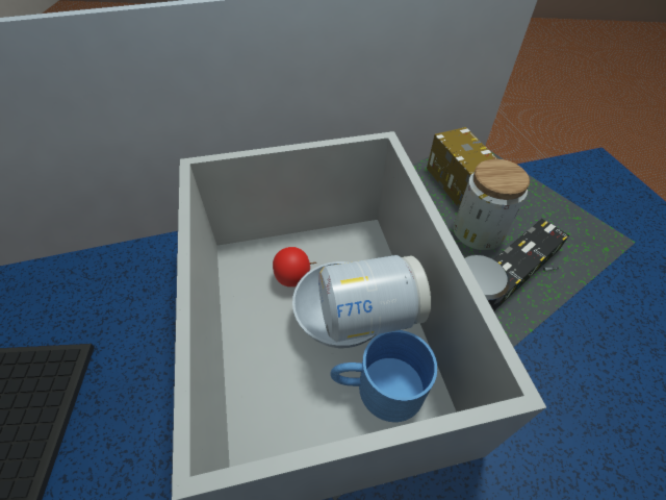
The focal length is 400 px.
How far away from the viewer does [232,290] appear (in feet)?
1.983

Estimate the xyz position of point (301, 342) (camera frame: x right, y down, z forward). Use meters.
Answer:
(-0.043, 0.126, 0.551)

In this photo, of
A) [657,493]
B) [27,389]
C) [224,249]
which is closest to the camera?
[657,493]

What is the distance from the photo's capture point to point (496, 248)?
0.664m

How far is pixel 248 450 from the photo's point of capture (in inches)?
18.26

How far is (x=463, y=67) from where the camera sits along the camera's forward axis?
102.0cm

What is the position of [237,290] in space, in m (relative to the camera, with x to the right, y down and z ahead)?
(-0.143, 0.060, 0.604)

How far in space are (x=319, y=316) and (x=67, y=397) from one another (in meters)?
0.328

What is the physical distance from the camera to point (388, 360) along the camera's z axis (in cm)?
53.0

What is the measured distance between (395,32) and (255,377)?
0.794 meters

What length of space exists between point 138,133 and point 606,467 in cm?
101.4

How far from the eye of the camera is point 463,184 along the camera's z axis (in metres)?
0.688

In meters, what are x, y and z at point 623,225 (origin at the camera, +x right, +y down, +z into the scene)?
(0.507, -0.043, 0.701)

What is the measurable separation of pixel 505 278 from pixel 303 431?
300 mm

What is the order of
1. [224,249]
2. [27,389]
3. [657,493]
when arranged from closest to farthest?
[657,493] → [27,389] → [224,249]

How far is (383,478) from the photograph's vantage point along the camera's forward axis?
42.1 cm

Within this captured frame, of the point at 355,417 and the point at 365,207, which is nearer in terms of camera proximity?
the point at 355,417

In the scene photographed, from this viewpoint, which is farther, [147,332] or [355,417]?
[147,332]

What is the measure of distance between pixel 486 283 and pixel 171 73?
749 mm

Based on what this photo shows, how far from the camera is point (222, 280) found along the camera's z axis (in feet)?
2.018

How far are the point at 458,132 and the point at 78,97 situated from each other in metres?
0.756

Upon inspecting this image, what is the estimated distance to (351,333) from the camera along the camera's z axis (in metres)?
0.438
